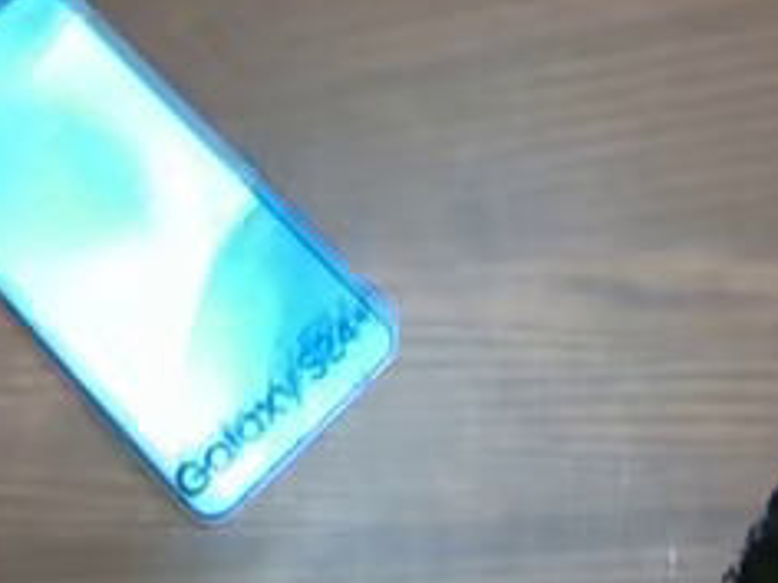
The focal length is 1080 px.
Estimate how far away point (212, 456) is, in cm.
28.3
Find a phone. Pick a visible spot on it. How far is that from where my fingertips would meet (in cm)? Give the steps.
Where the fingertips would meet: pixel (236, 562), depth ~ 9.5 cm
Phone: pixel (196, 307), depth ~ 29.4 cm
Ahead = object depth - fingertip depth = 29.4 - 9.5 = 19.9 cm
Right of the fingertips ~ -1.3 cm
Down from the fingertips ~ 0.0 cm
Distance = sqrt(ahead**2 + right**2 + down**2) = sqrt(19.9**2 + (-1.3)**2 + 0.0**2) = 19.9 cm
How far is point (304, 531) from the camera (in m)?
0.285
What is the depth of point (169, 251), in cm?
29.9
